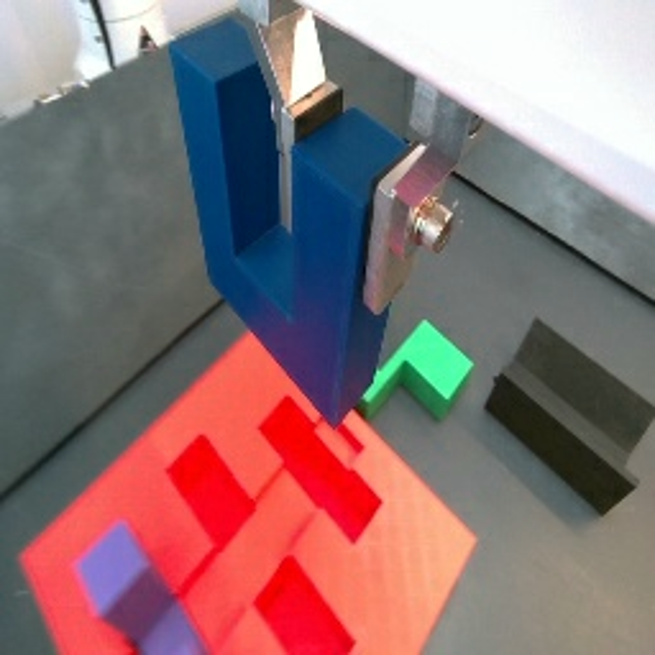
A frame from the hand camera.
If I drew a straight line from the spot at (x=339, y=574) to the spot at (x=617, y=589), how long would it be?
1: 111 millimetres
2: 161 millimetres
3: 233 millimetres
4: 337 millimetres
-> 3
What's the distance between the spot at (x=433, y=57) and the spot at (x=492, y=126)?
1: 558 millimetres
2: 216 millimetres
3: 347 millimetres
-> 1
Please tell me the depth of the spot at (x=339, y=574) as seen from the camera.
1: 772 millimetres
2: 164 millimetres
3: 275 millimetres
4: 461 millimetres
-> 3
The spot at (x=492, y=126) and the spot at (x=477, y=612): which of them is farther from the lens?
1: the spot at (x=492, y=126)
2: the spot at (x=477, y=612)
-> 1
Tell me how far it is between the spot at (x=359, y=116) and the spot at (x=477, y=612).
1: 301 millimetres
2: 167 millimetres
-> 1
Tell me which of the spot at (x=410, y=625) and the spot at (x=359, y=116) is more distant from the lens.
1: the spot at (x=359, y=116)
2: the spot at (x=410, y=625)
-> 2
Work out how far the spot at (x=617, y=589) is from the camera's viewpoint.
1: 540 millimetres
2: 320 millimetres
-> 2
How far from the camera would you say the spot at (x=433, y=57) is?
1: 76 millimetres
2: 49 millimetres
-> 1
